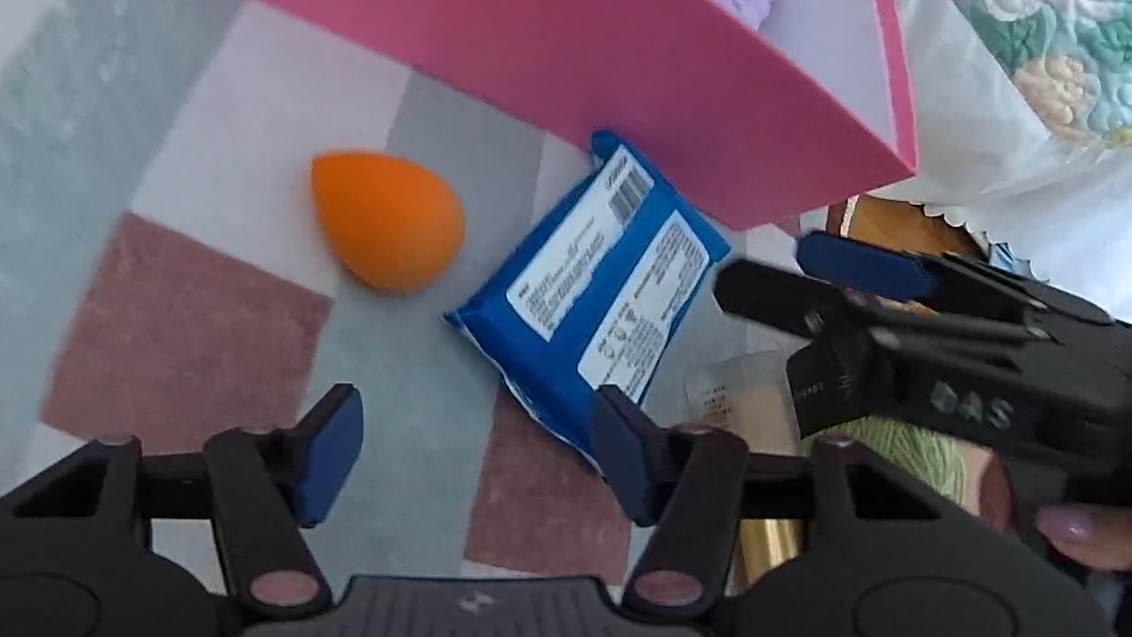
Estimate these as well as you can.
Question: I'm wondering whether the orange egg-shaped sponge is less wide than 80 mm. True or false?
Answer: true

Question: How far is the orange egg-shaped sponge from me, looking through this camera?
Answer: It's about 196 mm away.

